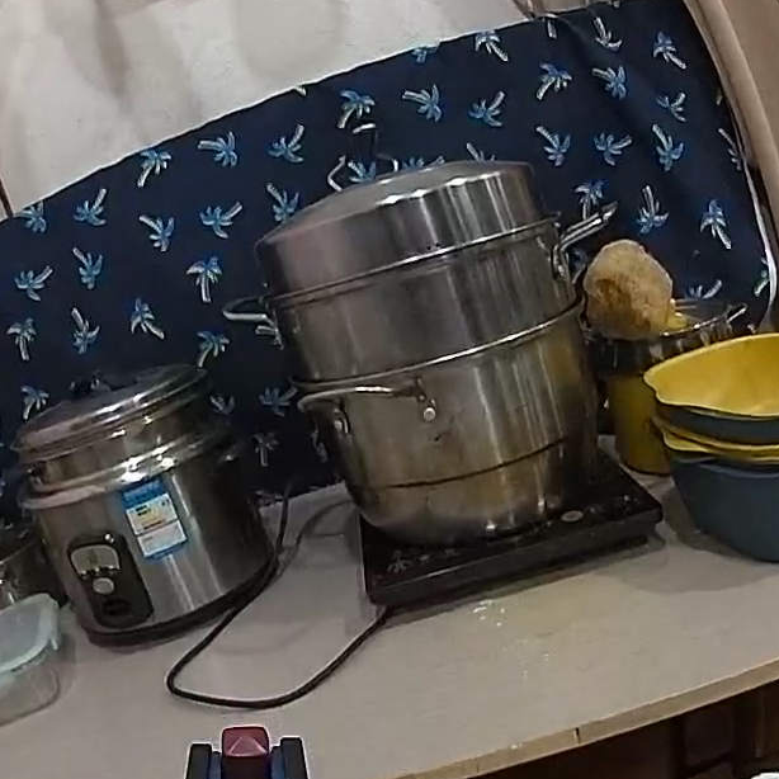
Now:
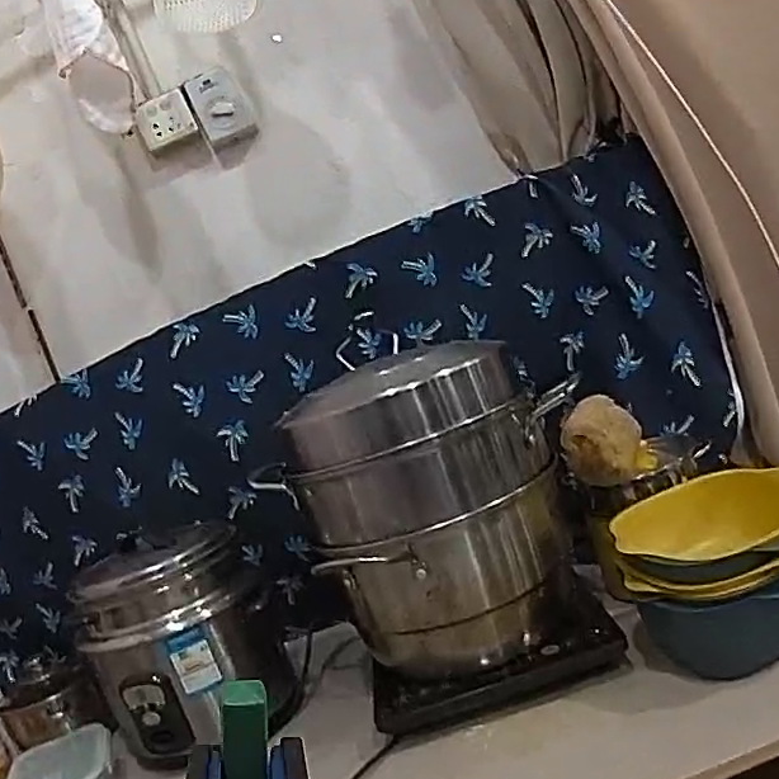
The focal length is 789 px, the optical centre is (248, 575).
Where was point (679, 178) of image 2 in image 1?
[714, 26]
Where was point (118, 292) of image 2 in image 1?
[84, 125]
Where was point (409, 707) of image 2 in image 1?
[406, 575]
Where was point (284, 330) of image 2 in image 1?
[267, 159]
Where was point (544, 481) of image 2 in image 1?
[569, 322]
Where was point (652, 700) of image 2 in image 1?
[691, 581]
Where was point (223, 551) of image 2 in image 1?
[190, 394]
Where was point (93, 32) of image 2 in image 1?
out of view
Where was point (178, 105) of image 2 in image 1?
out of view
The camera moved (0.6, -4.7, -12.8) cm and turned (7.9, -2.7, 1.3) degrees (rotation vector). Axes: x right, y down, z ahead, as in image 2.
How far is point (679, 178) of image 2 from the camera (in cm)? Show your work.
Match in image 1: (714, 26)
Lens distortion: too large to triangulate
Depth by eye ≈ 81.8 cm
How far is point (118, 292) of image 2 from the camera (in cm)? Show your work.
Match in image 1: (84, 125)
Lens distortion: too large to triangulate
Depth by eye ≈ 120.6 cm
